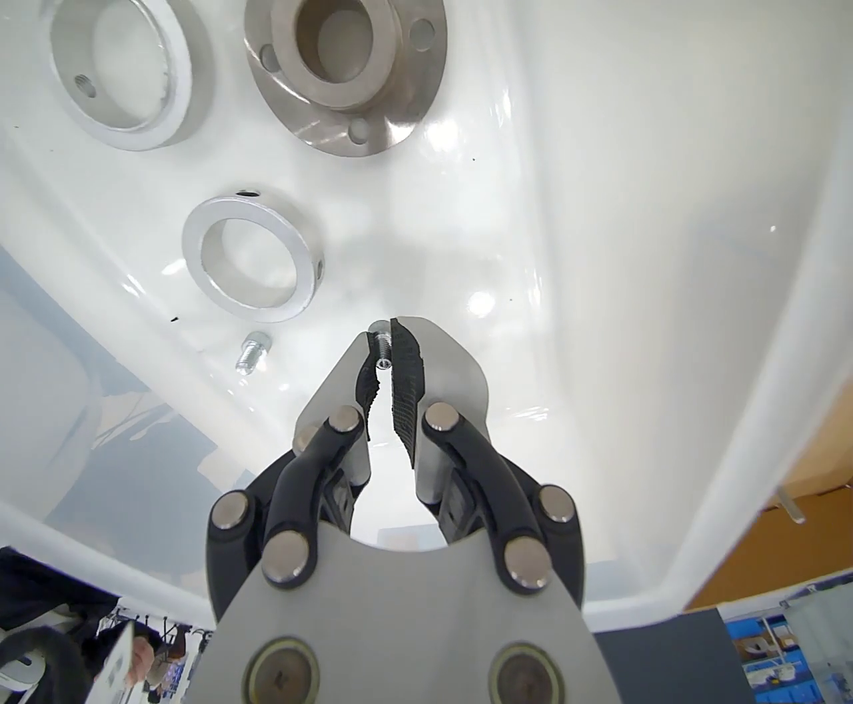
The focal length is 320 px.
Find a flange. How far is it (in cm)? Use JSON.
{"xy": [395, 99], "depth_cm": 9.0}
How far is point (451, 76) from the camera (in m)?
0.093
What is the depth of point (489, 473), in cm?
7.3
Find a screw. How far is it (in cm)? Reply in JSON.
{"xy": [381, 347], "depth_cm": 12.3}
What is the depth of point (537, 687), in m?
0.043
